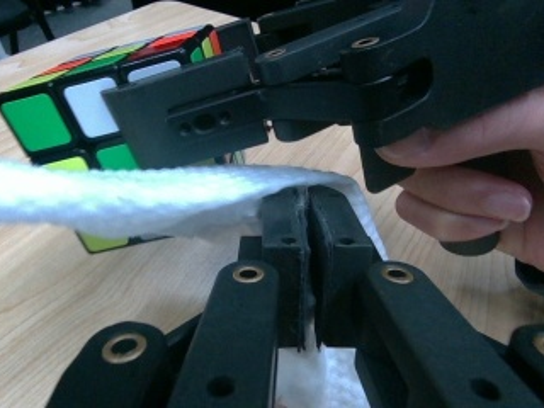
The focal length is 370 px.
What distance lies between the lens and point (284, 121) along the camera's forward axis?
0.077 meters

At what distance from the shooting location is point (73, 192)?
0.100m

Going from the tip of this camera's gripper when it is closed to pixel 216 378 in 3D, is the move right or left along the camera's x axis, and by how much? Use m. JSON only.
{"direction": "left", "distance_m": 0.017}

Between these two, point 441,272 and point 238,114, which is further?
point 441,272

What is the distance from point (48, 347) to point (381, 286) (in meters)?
0.164

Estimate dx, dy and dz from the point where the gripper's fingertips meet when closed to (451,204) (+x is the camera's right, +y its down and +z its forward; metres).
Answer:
(0.050, -0.007, 0.006)

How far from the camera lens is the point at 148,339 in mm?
68

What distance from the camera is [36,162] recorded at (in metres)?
0.093

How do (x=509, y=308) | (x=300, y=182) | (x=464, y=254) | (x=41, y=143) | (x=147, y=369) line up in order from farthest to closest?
(x=509, y=308) > (x=464, y=254) > (x=300, y=182) > (x=41, y=143) > (x=147, y=369)

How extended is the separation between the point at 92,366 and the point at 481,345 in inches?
2.64

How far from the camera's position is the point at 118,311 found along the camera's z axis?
18.4 cm

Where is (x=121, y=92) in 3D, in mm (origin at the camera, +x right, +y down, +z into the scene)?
(-31, -23, 75)

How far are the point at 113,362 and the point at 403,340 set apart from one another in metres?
0.051

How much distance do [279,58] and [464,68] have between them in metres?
0.034

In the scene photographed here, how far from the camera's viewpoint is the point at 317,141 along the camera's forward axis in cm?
29.3

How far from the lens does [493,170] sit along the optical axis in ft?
0.377

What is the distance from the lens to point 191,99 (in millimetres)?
77

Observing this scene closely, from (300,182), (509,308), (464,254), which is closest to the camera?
(300,182)

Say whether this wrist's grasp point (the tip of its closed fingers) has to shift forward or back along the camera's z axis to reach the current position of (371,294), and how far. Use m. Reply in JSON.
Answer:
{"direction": "back", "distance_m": 0.033}

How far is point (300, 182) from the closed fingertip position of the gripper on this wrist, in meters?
0.018

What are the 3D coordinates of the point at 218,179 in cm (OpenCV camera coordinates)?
(-1.6, -0.8, 11.3)

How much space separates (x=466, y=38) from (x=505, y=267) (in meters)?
0.192

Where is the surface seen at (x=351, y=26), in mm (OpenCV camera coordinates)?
(16, -35, 72)

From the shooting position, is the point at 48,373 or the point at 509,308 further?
the point at 509,308

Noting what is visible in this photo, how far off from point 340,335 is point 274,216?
1.43 inches

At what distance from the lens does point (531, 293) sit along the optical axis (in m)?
0.203

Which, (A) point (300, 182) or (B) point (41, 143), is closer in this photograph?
(B) point (41, 143)
